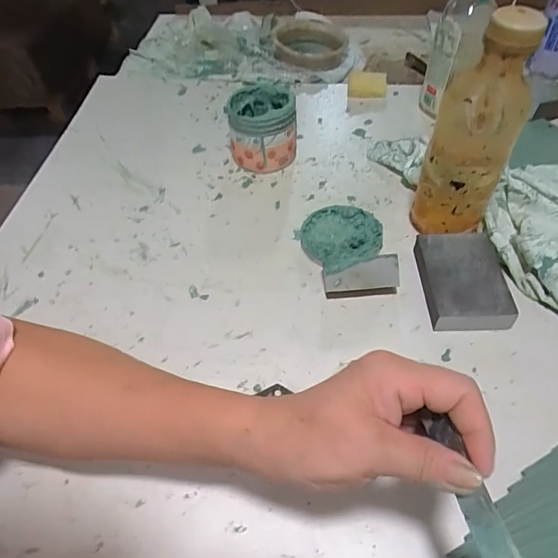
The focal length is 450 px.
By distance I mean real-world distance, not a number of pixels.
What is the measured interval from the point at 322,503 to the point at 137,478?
0.14m

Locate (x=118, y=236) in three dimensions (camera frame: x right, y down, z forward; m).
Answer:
(-0.180, -0.047, 0.503)

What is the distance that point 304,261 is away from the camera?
1.509 ft

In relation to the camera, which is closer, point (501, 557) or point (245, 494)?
point (501, 557)

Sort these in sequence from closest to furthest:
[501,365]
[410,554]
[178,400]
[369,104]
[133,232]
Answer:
[178,400] → [410,554] → [501,365] → [133,232] → [369,104]

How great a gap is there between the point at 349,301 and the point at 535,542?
24.8 centimetres

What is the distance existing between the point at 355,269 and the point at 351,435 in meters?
0.22

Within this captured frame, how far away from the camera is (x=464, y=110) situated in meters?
0.36

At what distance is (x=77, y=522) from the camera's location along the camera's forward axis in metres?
0.32

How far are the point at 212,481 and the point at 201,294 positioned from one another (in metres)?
0.18

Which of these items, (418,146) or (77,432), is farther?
(418,146)

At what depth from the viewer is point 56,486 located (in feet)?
1.09

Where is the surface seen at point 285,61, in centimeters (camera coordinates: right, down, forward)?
(1.1, -34.6, 71.8)

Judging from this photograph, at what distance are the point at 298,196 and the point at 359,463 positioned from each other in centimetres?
36.4

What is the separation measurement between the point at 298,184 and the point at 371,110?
0.20 m

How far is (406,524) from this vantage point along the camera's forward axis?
0.31 meters

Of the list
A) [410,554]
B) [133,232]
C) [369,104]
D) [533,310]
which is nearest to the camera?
[410,554]

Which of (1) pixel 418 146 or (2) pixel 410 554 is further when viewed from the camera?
(1) pixel 418 146

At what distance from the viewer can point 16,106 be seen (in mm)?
2373

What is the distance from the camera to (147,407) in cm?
26.5

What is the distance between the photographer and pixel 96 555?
30.6 cm

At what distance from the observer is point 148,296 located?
1.461ft

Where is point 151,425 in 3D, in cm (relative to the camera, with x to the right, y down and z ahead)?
(-7.5, 8.5, 26.3)
